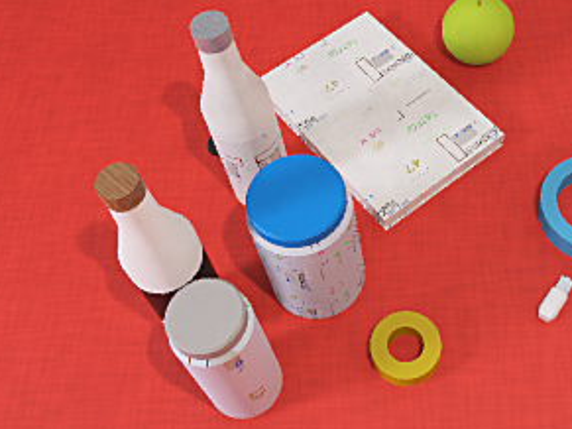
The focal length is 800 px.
1. Which is nearest the camera out of the jar seen at x=223, y=347 and the book seen at x=380, y=119?
jar
2. How far does the camera sit from the point at x=327, y=63 in centimeters? Number only.
85.9
3. I'd like to know the distance between the point at x=419, y=99 and the book seen at x=380, y=119. In centimeters, please. Number only.
4.7
